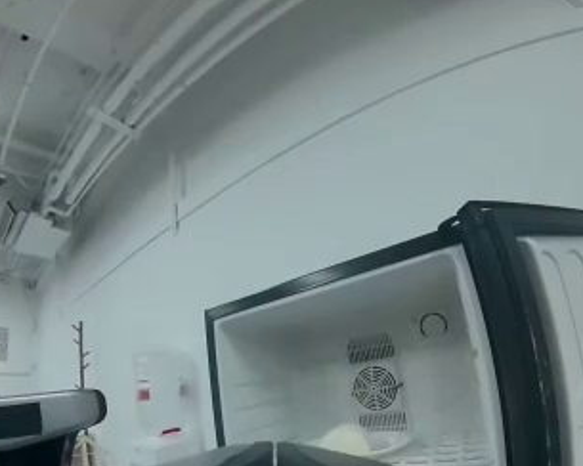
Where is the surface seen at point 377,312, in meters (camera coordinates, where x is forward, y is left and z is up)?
(0.483, -0.153, -0.136)

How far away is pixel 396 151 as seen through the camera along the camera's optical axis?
3.713 ft

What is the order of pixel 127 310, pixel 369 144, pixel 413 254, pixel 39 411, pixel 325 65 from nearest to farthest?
1. pixel 39 411
2. pixel 413 254
3. pixel 369 144
4. pixel 325 65
5. pixel 127 310

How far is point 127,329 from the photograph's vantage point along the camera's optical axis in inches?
71.36

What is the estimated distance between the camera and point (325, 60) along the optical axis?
1547mm

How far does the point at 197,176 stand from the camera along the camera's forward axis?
1.85m

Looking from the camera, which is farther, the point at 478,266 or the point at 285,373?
the point at 285,373

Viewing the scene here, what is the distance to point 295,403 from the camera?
0.51 meters

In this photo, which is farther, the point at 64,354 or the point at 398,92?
the point at 64,354

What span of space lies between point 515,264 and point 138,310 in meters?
2.07

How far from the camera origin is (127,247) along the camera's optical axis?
2.13 metres

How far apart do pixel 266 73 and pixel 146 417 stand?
2102 mm

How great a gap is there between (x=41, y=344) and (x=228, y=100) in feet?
13.80

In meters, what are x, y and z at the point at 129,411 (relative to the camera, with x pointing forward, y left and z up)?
(1.547, 1.130, -1.183)

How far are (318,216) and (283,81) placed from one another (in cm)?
96.0

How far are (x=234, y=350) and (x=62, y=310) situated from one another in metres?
3.60

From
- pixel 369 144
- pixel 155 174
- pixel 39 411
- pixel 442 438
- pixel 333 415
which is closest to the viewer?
pixel 39 411

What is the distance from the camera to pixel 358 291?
36.5 cm

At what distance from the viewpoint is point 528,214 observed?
0.815 feet

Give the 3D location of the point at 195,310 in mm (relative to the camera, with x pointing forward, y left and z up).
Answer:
(1463, 520, -407)

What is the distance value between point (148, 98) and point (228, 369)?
184.2cm

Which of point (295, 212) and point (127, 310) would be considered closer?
point (295, 212)

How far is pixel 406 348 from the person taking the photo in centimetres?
45.8
